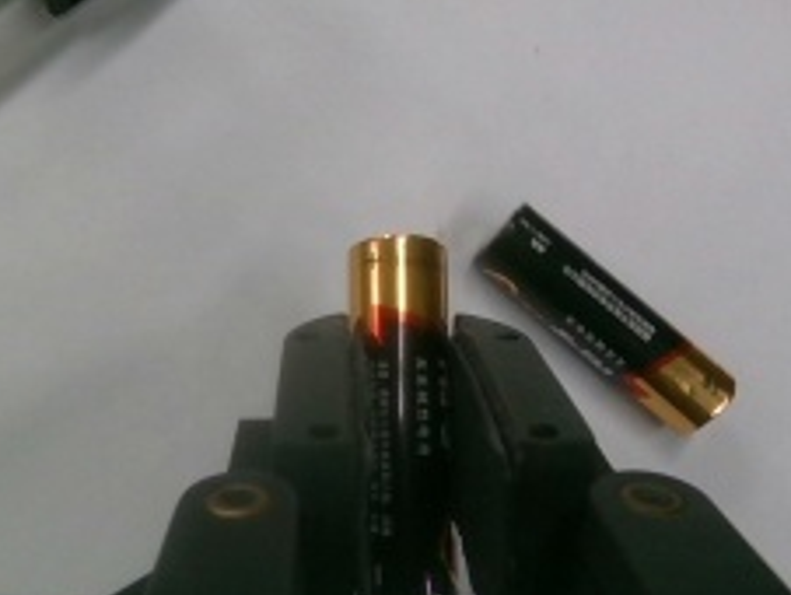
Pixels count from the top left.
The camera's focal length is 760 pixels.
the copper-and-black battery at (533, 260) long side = 4.9 cm.
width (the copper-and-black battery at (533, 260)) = 1.4 cm.
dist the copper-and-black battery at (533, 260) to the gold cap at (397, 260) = 3.6 cm.
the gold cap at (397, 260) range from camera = 10.5 cm.
